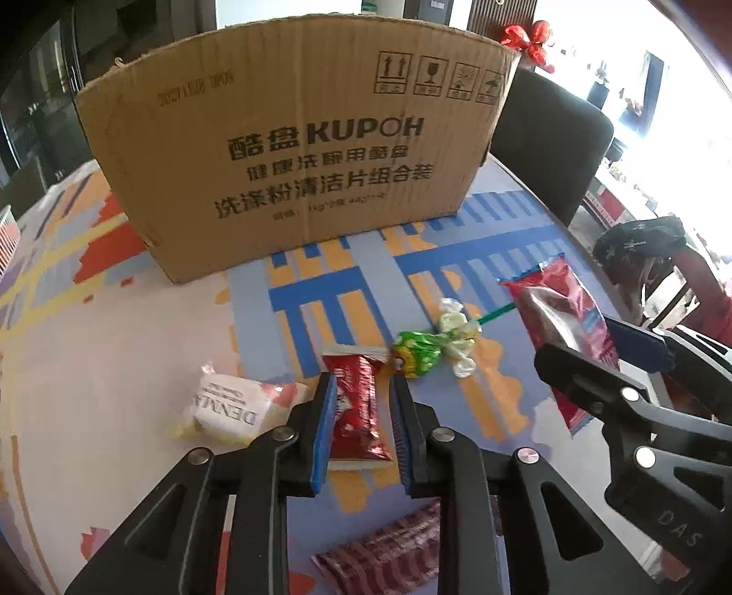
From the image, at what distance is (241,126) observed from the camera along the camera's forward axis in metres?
0.097

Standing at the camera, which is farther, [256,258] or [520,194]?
[520,194]

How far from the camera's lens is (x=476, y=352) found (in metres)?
0.160

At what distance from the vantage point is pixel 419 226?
0.688 feet

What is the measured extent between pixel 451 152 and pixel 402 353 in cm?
12.9

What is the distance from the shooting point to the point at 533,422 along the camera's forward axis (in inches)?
5.44

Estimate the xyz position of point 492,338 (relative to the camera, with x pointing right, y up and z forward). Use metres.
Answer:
(0.083, -0.018, 0.165)

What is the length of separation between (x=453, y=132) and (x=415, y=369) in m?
0.140

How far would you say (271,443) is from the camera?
2.88 inches

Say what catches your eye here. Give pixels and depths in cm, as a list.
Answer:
- patterned table [151,348]: 14.5 cm
- KUPOH cardboard box [297,151]: 12.1 cm
- small red wrapped candy [359,407]: 12.5 cm

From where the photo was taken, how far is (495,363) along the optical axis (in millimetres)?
157

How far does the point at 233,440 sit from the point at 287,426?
3.9 cm

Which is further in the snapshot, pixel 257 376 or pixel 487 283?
pixel 487 283

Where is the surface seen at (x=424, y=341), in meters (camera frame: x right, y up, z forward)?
(0.032, -0.016, 0.143)

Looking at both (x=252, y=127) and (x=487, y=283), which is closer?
(x=252, y=127)

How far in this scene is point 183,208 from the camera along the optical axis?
0.120 meters

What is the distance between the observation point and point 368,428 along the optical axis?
12.1 cm

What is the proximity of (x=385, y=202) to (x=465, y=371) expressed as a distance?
0.118m
